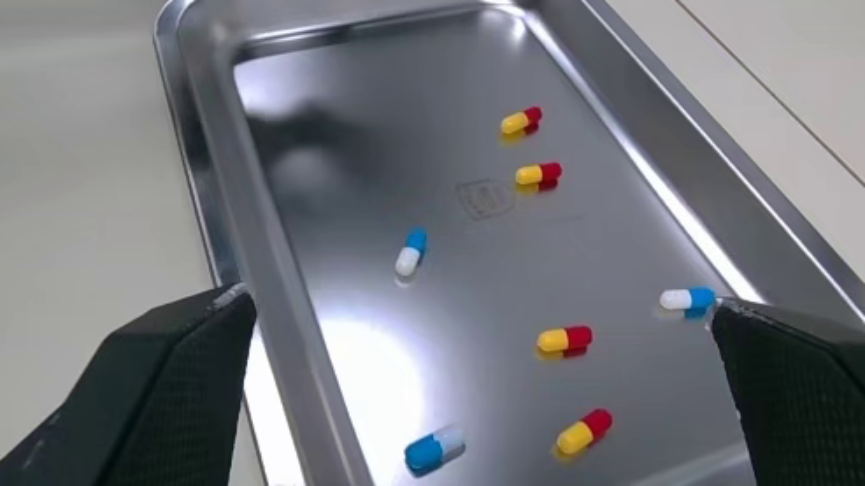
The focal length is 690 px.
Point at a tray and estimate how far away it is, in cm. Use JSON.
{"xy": [341, 93], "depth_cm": 31.2}
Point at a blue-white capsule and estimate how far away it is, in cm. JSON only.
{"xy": [688, 297], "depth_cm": 25.1}
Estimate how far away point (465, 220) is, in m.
0.272
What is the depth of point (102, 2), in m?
0.345
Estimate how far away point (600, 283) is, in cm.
25.8
